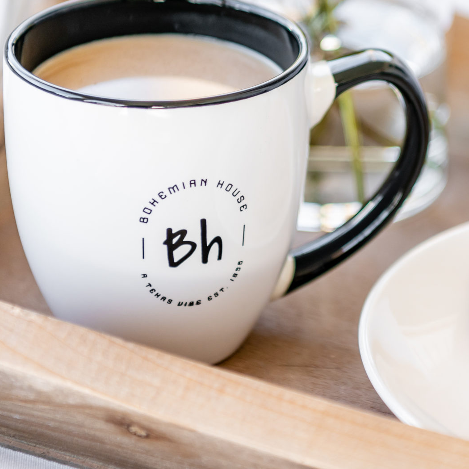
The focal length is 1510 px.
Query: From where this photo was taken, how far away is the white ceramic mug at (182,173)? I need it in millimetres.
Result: I'd say 423 millimetres.
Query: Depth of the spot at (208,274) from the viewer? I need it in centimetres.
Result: I'd estimate 44.4 centimetres.
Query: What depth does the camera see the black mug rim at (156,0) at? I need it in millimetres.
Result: I'd say 477 millimetres.
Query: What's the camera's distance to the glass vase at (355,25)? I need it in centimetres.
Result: The glass vase at (355,25) sits about 61.4 centimetres away.
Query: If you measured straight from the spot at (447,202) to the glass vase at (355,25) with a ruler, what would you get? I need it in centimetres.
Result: About 8.2 centimetres apart.
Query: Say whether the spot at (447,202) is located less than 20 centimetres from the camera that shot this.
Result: No.
